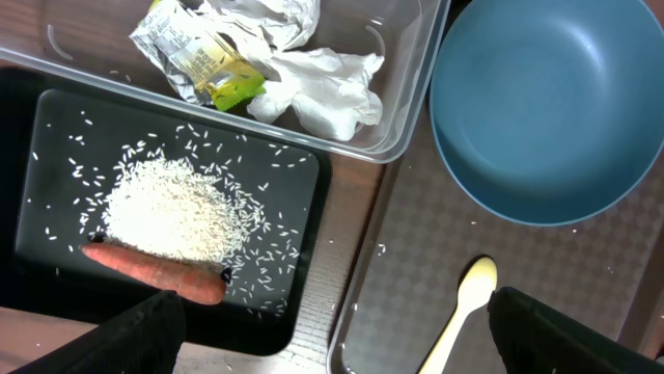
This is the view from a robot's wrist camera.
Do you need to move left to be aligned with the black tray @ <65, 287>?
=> Yes.
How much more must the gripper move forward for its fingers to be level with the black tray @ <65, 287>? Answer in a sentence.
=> The forward distance from the fingertips along the gripper's axis to the black tray @ <65, 287> is 162 mm.
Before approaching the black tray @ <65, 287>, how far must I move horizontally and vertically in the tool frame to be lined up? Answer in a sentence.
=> It's 245 mm left and 144 mm down in the gripper's frame.
